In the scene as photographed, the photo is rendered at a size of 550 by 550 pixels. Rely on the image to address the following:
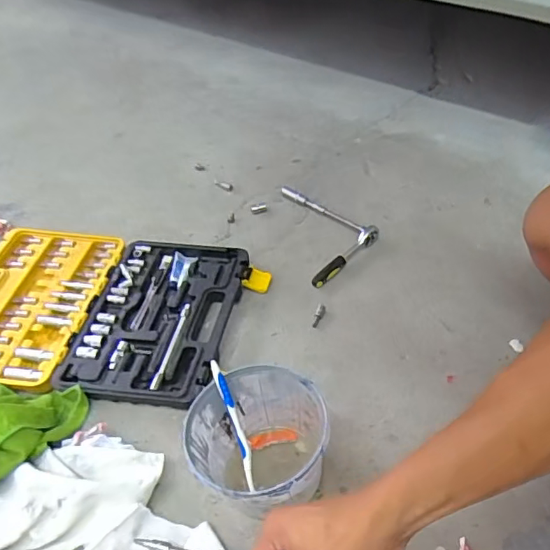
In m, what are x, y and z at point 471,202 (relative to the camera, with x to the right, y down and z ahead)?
(0.352, -0.125, 0.881)

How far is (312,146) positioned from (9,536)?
80.3cm

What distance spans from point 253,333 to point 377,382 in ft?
0.622

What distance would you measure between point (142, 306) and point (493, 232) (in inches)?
22.21

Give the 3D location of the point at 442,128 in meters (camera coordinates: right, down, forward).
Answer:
(0.351, -0.293, 1.050)

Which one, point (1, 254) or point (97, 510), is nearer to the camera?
point (97, 510)

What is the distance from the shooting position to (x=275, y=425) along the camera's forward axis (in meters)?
0.612

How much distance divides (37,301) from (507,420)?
0.691 meters

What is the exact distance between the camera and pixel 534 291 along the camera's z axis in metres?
0.704

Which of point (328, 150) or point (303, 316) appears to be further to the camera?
point (328, 150)

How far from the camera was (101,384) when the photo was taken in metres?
0.670

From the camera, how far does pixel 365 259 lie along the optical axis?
0.797 metres

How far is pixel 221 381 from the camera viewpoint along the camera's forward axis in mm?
529

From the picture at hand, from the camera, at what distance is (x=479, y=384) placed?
2.023 ft

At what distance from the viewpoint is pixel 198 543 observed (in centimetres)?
52.1

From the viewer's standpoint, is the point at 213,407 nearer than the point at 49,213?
Yes

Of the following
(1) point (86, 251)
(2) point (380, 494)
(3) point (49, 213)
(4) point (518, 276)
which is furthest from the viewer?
(3) point (49, 213)

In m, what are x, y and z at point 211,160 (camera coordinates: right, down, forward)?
(-0.109, -0.206, 1.030)

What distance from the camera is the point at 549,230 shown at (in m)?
0.493

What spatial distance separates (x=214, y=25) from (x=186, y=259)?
833 mm

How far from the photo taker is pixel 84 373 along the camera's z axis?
27.14 inches

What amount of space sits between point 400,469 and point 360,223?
569 mm

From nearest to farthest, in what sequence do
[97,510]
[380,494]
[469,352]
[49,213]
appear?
[380,494]
[97,510]
[469,352]
[49,213]
